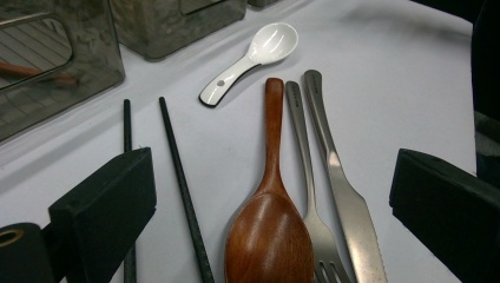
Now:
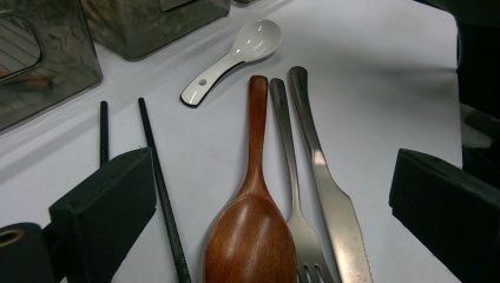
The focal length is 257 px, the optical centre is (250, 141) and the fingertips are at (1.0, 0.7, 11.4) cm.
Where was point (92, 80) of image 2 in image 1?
[115, 79]
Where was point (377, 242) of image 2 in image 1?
[391, 243]
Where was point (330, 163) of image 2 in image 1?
[344, 164]
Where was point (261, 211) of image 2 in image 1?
[278, 209]
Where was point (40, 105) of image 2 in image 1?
[68, 102]
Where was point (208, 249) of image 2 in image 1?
[228, 243]
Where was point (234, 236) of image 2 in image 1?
[252, 232]
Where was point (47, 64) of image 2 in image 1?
[76, 63]
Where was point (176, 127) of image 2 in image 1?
[195, 126]
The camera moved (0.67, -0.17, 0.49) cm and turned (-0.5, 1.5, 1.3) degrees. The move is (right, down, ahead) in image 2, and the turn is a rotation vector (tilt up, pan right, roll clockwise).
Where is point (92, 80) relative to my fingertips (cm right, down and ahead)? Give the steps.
Match in image 1: (115, 79)
Lens distortion: small
With the camera's turn undone = (115, 79) rotated by (0.5, -1.5, -1.3) degrees = (105, 79)
Disparity in x = 105 - 92 = 13 px
Pixels from centre = 105 - 250 = -145 px
Depth = (focal length · move right - pixels from centre · move ahead) / disparity = (257 · 0.67 - (-145) · 0.49) / 13 = (172.19 - (-71.05)) / 13 = 243.24 / 13 = 18.7 cm
Right of the camera = (x - centre x) · depth / focal length = (92 - 250) · 18.7 / 257 = -11.5 cm
Down from the camera = (y - centre y) · depth / focal length = (80 - 141) · 18.7 / 257 = -4.4 cm
From the fingertips = (right, down, depth) - fingertips = (-11.5, -4.4, 18.7) - (1.0, 0.7, 11.4) = (-12.5, -5.1, 7.3) cm
Would closing now pinch that exact spot? no
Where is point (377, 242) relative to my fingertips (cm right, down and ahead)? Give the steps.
Match in image 1: (391, 243)
Lens distortion: small
With the camera's turn undone = (391, 243) rotated by (0.5, -1.5, -1.3) degrees = (384, 236)
Disparity in x = 384 - 377 = 7 px, too small to triangulate
Depth ≈ 14.6 cm
Right of the camera = (x - centre x) · depth / focal length = (377 - 250) · 14.6 / 257 = 7.2 cm
Down from the camera = (y - centre y) · depth / focal length = (242 - 141) · 14.6 / 257 = 5.7 cm
From the fingertips = (right, down, depth) - fingertips = (7.2, 5.7, 14.6) - (1.0, 0.7, 11.4) = (6.2, 5.0, 3.2) cm
Would closing now pinch that exact spot? no
